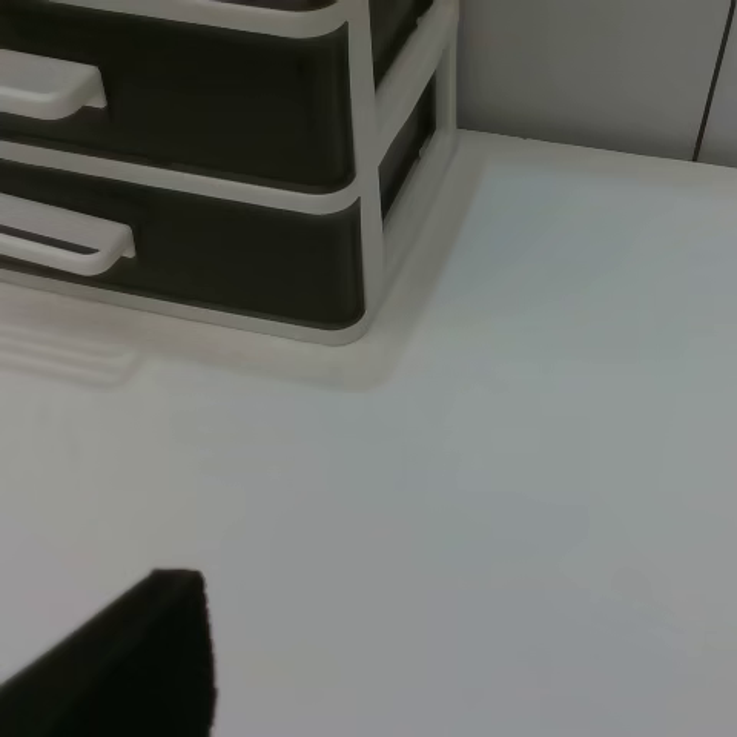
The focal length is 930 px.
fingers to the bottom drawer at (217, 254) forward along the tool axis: 0.37 m
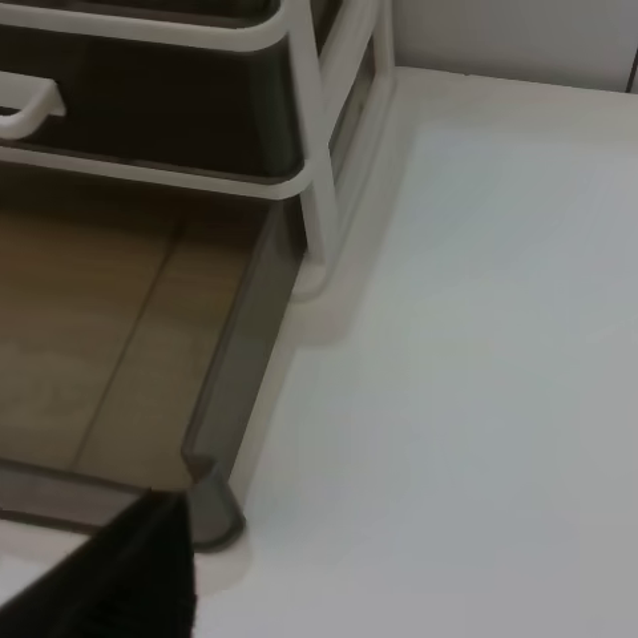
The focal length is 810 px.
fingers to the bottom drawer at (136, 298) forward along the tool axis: 0.36 m
